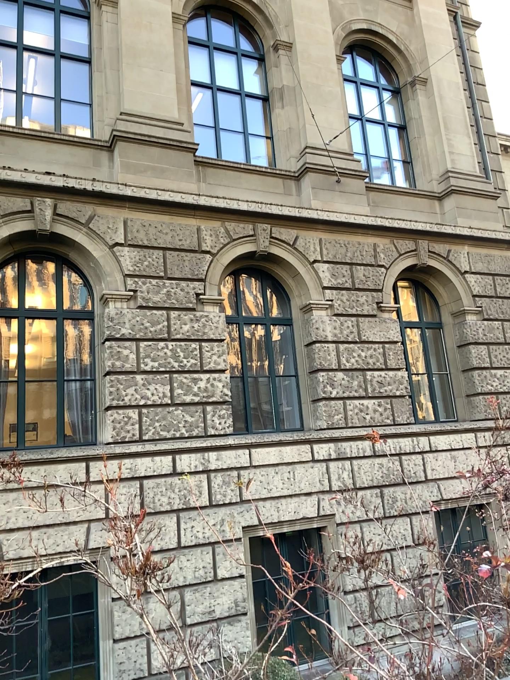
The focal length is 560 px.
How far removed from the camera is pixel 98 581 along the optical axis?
1898 mm

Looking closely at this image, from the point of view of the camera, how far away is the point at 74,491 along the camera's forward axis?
1938mm

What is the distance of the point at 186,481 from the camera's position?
2084 mm

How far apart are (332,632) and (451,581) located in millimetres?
784

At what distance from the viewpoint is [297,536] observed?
2.95m

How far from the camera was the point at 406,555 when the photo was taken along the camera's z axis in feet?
8.38

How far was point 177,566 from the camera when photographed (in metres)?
1.99

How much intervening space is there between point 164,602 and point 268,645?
0.39m

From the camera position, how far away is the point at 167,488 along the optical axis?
203cm

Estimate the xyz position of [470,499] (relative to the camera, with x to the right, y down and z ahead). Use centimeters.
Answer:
(110, 85, 287)

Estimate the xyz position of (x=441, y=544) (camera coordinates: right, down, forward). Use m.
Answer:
(0.87, 0.98, 2.61)

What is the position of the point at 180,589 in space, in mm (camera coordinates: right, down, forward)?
(-258, 905, 1982)

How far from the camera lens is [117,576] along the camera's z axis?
165 cm

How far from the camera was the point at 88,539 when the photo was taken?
1929 mm
